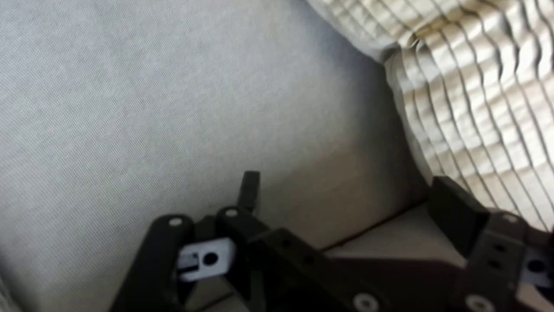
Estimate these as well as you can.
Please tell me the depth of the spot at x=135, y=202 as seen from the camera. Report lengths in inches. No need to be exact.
The camera is 13 in from the spot at x=135, y=202.
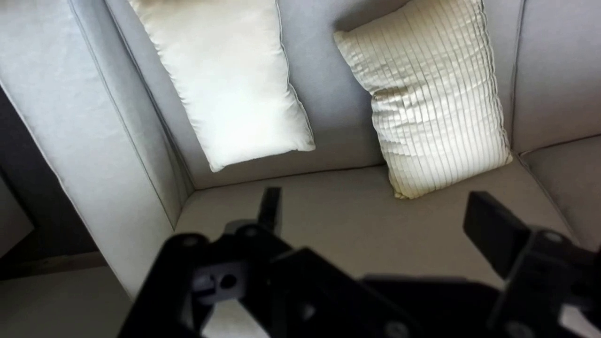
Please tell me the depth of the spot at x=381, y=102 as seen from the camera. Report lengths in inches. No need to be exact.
The camera is 27 in from the spot at x=381, y=102.
